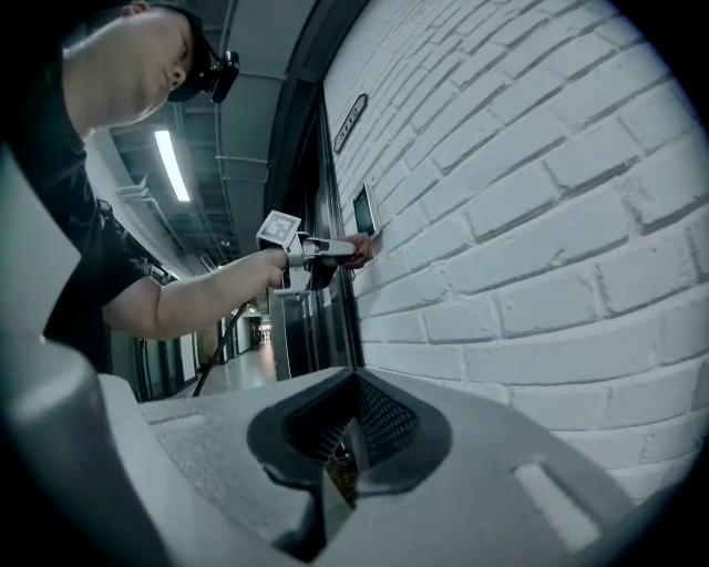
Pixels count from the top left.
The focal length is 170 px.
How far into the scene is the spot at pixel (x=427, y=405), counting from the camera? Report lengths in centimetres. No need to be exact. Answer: approximately 6 cm
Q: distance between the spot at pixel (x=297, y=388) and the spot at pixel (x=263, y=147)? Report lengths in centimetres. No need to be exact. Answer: approximately 237 cm
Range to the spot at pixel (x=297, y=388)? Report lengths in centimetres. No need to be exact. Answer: approximately 8 cm
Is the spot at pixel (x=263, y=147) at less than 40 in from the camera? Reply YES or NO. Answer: NO
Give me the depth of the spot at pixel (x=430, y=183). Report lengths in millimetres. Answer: approximately 253 mm
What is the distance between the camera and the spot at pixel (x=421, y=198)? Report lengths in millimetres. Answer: approximately 273 mm
